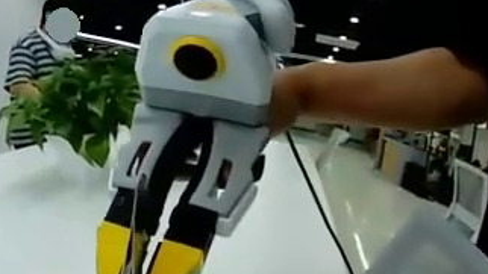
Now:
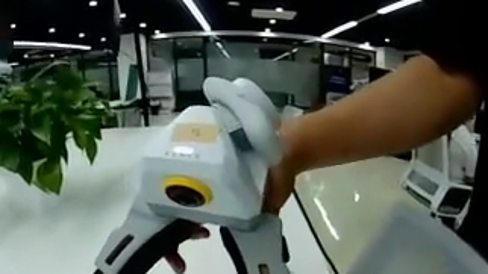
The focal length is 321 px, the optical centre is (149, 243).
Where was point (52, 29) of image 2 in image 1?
[118, 27]
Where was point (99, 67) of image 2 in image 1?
hidden
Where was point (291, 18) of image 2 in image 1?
[354, 48]
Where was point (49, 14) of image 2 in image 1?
[117, 11]
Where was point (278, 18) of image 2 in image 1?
[341, 47]
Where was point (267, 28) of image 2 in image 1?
[330, 55]
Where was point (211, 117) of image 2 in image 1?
moved
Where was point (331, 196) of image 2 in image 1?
[369, 231]
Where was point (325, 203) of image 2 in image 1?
[362, 238]
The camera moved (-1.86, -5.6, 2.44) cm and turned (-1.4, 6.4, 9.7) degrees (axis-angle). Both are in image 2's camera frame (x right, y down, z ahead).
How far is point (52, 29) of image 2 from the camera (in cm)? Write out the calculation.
In image 1: (118, 27)
Lens distortion: too large to triangulate
Depth ≈ 427.2 cm
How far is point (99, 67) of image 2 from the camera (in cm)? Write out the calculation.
In image 1: hidden, so can't triangulate
Depth ≈ 497.4 cm
